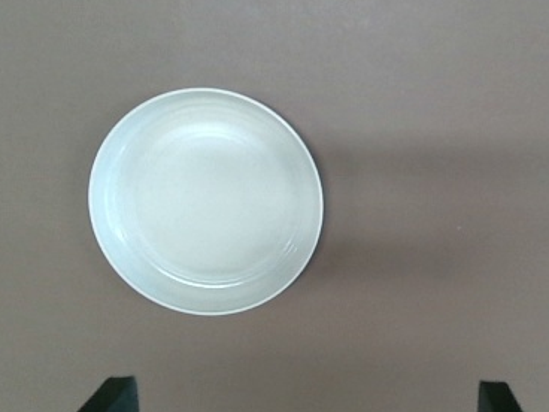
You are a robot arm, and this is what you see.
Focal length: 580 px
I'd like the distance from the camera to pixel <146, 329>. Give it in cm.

56.0 centimetres

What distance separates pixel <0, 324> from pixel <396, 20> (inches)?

17.9 inches

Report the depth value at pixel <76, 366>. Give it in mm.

577 millimetres

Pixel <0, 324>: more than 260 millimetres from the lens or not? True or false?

true

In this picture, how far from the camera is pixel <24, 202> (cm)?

54.6 centimetres

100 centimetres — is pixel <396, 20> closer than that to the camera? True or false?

true

